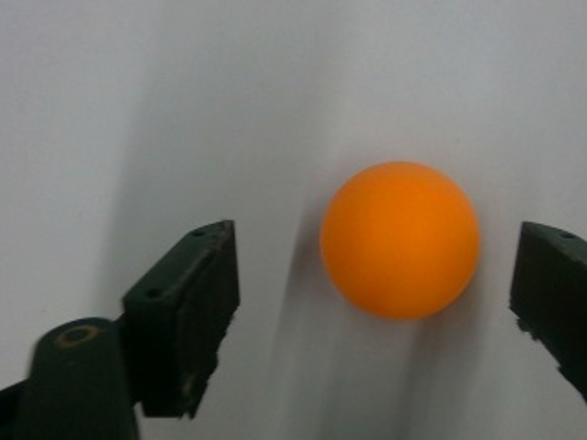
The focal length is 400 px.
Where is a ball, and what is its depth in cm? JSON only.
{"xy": [400, 241], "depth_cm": 9.2}
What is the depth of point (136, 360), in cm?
6.6
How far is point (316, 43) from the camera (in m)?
0.139
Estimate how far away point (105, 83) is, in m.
0.150
